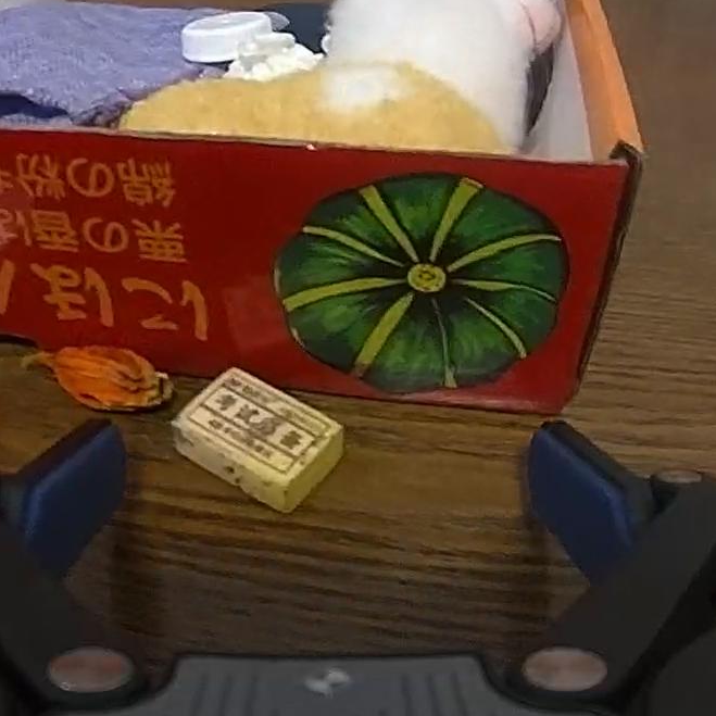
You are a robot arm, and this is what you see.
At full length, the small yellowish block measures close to 0.034 m.
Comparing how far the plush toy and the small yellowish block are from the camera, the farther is the plush toy.
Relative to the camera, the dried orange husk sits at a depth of 0.182 m.
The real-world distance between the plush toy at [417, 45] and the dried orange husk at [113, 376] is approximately 0.107 m.
